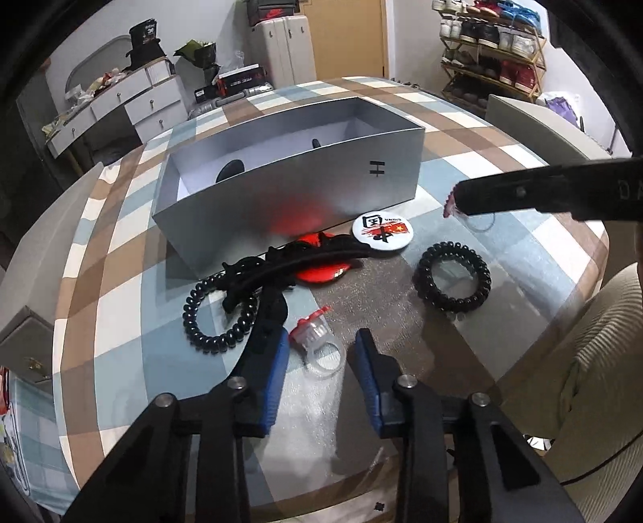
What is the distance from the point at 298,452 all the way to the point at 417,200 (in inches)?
7.58

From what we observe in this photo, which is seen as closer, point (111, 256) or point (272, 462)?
point (272, 462)

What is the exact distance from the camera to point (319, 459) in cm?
9.3

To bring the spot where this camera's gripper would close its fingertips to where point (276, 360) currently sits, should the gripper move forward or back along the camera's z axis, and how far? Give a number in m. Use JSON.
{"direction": "back", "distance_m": 0.038}

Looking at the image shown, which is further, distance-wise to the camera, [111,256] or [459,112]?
[459,112]

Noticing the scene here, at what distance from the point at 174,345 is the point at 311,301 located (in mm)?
94

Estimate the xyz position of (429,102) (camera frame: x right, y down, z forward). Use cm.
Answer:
(20.0, -32.1, 34.8)

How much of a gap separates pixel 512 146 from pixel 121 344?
1.685ft

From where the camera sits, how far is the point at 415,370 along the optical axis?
0.374 feet

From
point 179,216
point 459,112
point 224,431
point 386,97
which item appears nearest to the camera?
point 224,431

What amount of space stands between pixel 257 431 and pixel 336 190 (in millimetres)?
138

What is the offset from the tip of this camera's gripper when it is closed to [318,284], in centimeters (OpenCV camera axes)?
(-0.2, -2.9, 1.9)

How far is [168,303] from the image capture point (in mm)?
153

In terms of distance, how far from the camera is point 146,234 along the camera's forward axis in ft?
0.666

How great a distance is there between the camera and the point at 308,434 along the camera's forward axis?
0.101m

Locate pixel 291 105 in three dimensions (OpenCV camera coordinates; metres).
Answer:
(-0.054, -0.306, 0.369)

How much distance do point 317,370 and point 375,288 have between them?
2.30 inches

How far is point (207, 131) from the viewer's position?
0.352m

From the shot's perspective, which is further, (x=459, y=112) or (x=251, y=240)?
(x=459, y=112)

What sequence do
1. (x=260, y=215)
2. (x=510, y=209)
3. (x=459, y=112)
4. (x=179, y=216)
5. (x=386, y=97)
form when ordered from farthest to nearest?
(x=386, y=97) > (x=459, y=112) > (x=260, y=215) > (x=179, y=216) > (x=510, y=209)

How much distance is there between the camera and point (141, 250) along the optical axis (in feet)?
0.626

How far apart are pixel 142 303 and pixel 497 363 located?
0.245m

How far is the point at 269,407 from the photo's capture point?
2.85 inches

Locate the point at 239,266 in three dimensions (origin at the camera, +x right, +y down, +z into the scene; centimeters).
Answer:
(-4.9, -0.5, 14.1)

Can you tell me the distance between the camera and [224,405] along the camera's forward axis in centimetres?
6.4

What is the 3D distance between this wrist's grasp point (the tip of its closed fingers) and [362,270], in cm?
5.1

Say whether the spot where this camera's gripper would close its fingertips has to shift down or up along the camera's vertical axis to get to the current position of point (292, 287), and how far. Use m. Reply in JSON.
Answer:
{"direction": "up", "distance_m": 0.027}
